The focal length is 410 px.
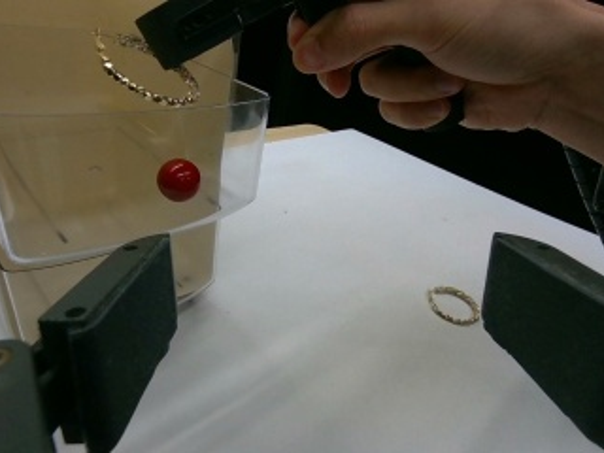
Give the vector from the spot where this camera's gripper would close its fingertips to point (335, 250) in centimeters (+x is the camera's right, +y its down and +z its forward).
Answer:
(2.3, 1.6, 28.5)

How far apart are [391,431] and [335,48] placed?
0.209 metres

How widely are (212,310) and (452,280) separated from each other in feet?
0.746

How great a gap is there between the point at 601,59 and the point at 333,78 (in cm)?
10.7

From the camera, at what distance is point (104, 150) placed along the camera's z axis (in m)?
0.147

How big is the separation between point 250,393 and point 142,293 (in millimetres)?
188

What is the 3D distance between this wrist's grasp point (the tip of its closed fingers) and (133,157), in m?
0.091

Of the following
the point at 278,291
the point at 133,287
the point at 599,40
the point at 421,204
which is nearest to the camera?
the point at 133,287

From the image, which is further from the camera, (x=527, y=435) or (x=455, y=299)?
(x=455, y=299)

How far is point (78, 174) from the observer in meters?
0.146

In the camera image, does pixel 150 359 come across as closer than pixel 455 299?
Yes

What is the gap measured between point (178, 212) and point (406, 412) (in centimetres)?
18.3

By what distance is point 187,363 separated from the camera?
0.255 m

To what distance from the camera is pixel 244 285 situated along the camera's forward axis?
328mm

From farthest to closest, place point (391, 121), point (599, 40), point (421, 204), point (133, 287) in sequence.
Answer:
point (421, 204), point (391, 121), point (599, 40), point (133, 287)

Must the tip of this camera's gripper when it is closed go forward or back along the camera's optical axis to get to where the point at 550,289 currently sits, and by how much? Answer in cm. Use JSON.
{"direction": "back", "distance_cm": 3.1}

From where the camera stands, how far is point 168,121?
0.521ft

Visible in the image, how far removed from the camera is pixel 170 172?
0.159 m

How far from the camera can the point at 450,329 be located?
12.82 inches

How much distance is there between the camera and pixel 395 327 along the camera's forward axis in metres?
0.317

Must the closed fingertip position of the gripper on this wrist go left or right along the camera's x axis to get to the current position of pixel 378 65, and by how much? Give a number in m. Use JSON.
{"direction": "right", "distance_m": 0.027}

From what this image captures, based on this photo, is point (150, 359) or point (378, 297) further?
point (378, 297)

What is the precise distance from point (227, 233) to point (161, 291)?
1.003 ft

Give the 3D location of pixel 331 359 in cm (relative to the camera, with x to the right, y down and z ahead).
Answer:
(2.0, 9.1, 27.8)

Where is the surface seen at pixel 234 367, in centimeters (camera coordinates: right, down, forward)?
(-4.2, 8.9, 25.8)

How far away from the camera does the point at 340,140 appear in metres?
0.701

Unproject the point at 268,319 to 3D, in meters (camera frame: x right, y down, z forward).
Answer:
(-0.024, 0.068, 0.300)
